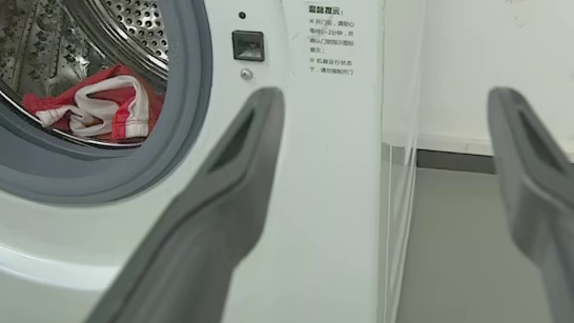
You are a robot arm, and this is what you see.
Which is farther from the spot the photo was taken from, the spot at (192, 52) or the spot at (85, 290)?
spot at (85, 290)
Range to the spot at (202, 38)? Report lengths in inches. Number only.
15.2
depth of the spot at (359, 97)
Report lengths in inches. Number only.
13.7
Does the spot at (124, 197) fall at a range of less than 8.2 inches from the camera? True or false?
False.
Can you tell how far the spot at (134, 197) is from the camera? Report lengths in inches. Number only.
19.6
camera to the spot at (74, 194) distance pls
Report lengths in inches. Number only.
20.2
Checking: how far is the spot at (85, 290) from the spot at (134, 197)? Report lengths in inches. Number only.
4.6
